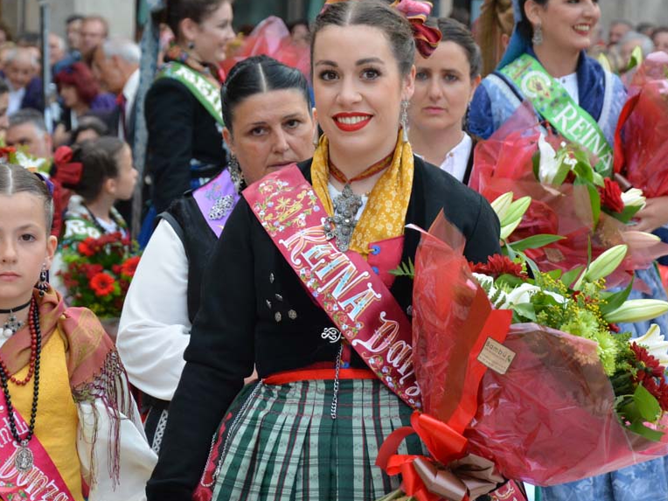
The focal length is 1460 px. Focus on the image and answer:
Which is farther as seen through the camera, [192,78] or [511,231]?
[192,78]

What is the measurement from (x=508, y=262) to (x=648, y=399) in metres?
0.36

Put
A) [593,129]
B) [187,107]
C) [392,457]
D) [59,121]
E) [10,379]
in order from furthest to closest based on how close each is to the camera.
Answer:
1. [59,121]
2. [187,107]
3. [593,129]
4. [10,379]
5. [392,457]

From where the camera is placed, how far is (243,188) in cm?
389

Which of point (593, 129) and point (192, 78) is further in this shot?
point (192, 78)

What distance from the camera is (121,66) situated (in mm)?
10369

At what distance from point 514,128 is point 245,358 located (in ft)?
5.84

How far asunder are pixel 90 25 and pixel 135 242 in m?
7.55

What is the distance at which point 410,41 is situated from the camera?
297 cm

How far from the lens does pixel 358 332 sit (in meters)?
2.78

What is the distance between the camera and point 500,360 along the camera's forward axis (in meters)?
2.60

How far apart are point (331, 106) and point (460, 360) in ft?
1.92

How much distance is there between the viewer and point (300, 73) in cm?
389

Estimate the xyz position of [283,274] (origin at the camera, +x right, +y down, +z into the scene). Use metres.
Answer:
(-0.10, 0.05, 2.90)

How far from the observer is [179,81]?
5936mm

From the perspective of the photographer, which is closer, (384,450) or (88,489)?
(384,450)

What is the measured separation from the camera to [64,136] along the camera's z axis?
399 inches

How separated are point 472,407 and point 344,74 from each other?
717 mm

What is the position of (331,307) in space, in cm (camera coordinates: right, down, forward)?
(0, 11, 280)

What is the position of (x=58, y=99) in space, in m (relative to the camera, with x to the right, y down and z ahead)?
(-2.38, -1.30, 12.50)

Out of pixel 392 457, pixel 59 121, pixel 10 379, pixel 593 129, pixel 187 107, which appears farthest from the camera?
pixel 59 121

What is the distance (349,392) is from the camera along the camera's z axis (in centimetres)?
281

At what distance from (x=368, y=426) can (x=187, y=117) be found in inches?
131
